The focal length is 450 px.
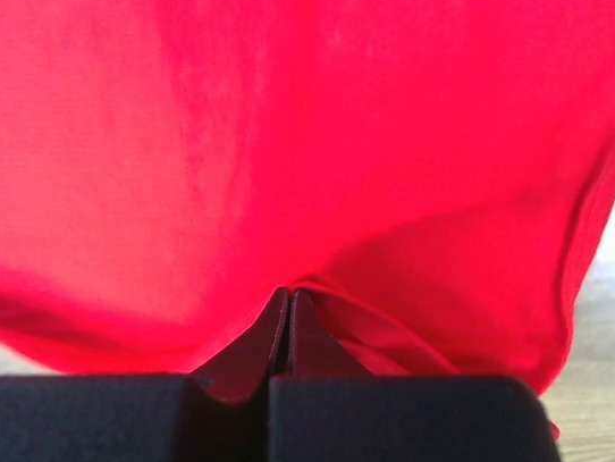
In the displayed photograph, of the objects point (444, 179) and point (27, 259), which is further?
point (27, 259)

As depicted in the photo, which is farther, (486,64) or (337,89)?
(337,89)

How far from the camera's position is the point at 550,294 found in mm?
173

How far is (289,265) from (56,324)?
0.629 feet

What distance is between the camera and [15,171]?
27.2 cm

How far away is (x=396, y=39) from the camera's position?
6.63 inches

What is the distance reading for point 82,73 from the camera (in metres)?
0.228

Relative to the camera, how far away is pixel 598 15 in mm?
143

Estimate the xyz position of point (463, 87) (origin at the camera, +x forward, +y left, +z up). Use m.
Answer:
(0.166, -0.058, 0.053)

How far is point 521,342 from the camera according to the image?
184 millimetres

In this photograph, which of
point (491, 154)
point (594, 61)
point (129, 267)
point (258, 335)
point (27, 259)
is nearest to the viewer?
point (258, 335)

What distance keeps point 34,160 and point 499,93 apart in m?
0.253

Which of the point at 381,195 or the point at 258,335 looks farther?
the point at 381,195

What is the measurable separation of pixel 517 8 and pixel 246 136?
4.62 inches

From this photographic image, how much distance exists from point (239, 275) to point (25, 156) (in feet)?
0.500

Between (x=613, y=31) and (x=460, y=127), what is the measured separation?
55 mm

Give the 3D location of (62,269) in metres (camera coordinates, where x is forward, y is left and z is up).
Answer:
(0.285, 0.157, -0.025)

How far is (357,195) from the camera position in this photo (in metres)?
0.196

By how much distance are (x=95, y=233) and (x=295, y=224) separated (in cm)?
13.1

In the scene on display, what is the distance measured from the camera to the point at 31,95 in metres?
0.247

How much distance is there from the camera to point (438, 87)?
169 mm

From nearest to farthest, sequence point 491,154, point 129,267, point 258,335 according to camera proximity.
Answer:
1. point 258,335
2. point 491,154
3. point 129,267

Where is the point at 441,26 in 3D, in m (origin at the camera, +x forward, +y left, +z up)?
(0.160, -0.048, 0.074)
